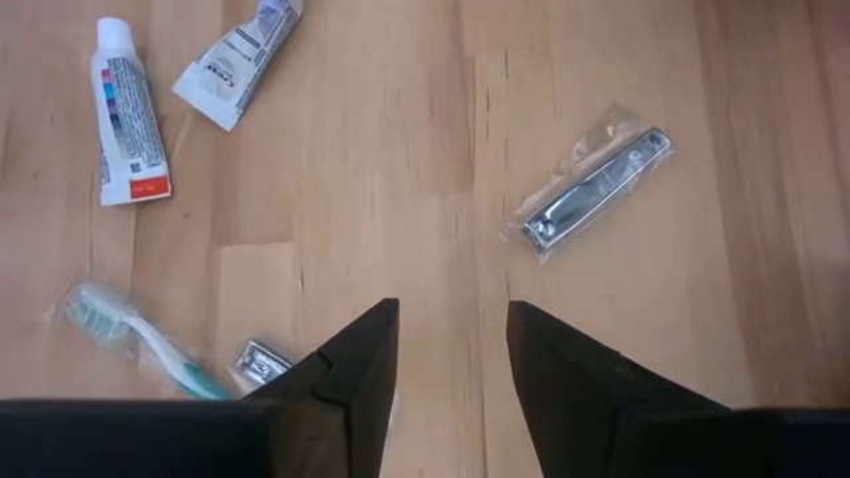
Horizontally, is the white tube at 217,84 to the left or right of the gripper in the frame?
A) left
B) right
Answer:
A) left
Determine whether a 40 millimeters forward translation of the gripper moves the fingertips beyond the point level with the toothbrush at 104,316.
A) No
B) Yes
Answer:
A) No
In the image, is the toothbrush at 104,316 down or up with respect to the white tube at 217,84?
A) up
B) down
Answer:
B) down
